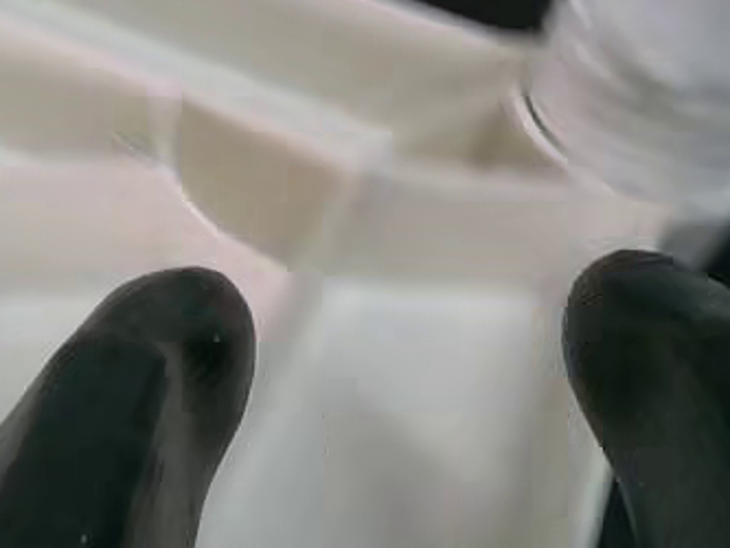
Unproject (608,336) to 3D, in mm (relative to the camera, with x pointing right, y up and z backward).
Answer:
(24, -6, -89)

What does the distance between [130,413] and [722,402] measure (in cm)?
4.5

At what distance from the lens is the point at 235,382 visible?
0.093 meters

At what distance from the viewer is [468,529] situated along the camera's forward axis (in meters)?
0.130

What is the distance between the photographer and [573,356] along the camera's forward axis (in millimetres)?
98

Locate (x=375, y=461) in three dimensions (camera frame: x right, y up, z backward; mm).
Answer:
(2, -28, -135)

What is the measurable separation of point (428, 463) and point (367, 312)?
2.9 cm

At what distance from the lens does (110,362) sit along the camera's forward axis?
0.230ft

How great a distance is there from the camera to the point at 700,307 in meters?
0.081

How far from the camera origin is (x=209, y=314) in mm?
88

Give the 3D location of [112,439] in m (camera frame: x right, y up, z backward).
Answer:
(-0.018, -0.012, -0.063)

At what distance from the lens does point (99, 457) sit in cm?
6.1

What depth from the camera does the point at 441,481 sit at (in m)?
0.135

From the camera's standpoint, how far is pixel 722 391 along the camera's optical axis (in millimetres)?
70
